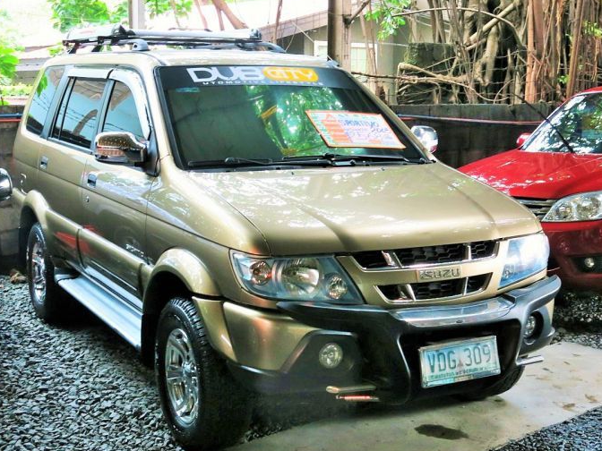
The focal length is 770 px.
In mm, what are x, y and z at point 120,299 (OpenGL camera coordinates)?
(-999, -409, -4257)

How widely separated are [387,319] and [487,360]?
20.9 inches

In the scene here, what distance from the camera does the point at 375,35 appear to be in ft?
52.9

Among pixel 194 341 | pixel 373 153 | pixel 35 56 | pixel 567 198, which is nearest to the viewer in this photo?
pixel 194 341

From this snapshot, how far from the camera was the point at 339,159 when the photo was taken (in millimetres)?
3931

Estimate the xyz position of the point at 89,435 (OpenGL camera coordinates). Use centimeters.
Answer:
(-101, -100, -367)

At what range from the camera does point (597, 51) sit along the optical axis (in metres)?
9.17

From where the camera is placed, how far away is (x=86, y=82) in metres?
4.86

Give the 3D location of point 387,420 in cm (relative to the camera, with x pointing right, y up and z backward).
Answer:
(42, -96, -381)

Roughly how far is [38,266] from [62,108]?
1.16 metres

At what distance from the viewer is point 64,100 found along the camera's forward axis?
5.16 m

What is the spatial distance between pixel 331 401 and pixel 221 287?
0.64 metres

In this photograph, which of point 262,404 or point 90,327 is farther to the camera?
point 90,327

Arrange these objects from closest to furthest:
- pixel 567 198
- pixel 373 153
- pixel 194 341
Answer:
pixel 194 341
pixel 373 153
pixel 567 198

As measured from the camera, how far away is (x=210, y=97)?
13.2 ft

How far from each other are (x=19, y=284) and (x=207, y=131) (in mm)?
3436

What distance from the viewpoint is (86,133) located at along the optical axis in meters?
4.66

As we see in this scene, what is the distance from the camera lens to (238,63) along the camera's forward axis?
4.25 m

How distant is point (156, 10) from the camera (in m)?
12.1

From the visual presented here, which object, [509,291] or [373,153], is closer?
[509,291]

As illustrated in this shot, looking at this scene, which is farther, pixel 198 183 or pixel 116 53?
pixel 116 53

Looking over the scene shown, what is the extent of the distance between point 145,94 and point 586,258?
3031mm

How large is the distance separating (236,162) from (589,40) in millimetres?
6808
